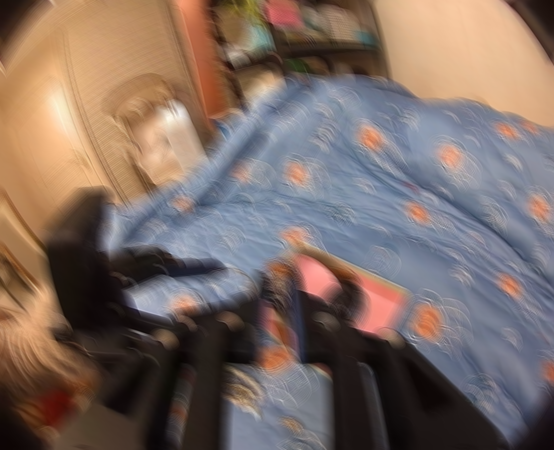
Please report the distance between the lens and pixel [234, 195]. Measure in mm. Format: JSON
{"value_mm": 557}
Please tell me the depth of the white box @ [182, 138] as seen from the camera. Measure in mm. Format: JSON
{"value_mm": 703}
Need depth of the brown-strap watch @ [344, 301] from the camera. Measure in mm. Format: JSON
{"value_mm": 127}
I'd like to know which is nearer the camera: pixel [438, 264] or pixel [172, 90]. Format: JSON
{"value": "pixel [438, 264]"}
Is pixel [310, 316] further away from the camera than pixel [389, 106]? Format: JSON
{"value": false}
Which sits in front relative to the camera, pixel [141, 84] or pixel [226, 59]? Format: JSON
{"value": "pixel [226, 59]"}
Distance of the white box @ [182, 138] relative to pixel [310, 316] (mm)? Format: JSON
{"value_mm": 807}
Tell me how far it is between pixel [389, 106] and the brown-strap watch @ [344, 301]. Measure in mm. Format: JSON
{"value_mm": 473}
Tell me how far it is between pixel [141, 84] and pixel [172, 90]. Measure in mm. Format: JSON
{"value_mm": 269}
